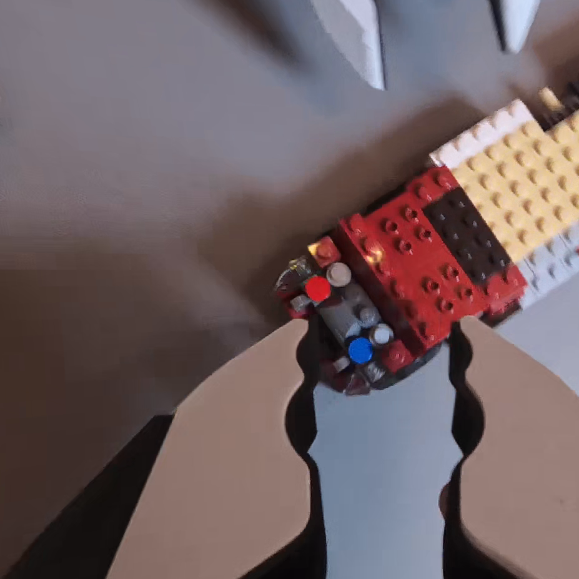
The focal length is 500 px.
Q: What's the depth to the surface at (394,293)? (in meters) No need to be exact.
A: 0.16 metres
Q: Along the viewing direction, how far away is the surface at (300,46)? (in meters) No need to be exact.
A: 0.22 metres
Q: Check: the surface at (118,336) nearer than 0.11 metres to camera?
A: Nope
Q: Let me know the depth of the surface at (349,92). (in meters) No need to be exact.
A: 0.21 metres
